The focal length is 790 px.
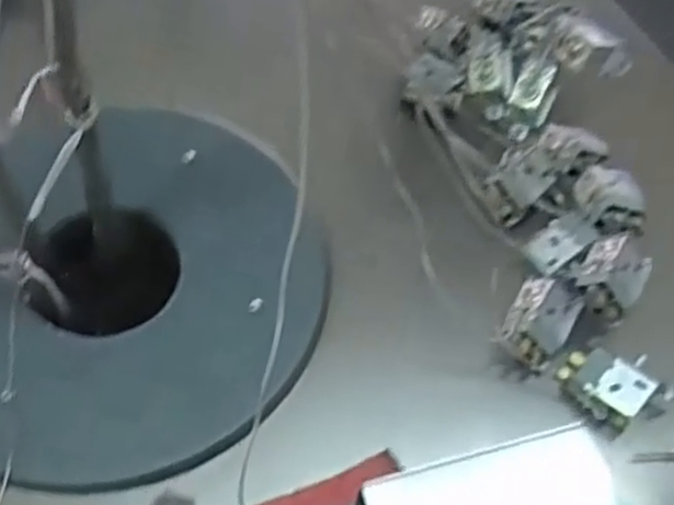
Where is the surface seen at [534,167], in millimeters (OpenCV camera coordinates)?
(141, -60, 589)

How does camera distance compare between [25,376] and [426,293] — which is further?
[426,293]

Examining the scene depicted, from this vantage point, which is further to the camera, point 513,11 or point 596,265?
point 513,11

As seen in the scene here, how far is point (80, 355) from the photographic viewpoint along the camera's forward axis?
531mm

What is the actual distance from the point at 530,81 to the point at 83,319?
38.1 cm

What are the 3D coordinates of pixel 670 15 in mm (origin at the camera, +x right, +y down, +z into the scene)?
(484, -343, 1227)

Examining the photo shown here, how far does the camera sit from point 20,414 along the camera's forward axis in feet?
1.616

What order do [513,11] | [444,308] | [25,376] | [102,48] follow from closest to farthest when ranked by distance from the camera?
[25,376] < [444,308] < [513,11] < [102,48]

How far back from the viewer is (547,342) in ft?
1.707

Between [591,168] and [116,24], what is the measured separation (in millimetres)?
490

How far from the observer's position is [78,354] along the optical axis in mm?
532

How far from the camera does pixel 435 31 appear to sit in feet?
2.151

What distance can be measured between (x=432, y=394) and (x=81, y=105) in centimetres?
30.2

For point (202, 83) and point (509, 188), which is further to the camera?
point (202, 83)

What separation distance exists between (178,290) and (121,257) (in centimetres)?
4.8

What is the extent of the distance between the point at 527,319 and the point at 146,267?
26.6 cm

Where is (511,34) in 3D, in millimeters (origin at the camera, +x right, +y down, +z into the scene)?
(144, -181, 690)

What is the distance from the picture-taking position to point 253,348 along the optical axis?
1.750ft

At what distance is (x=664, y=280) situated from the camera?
1.940 ft

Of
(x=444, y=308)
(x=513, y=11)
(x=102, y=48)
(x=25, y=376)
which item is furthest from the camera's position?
(x=102, y=48)

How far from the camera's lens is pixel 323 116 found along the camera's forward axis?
2.784 ft

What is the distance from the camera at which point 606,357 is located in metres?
0.516

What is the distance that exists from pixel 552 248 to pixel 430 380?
4.89 inches
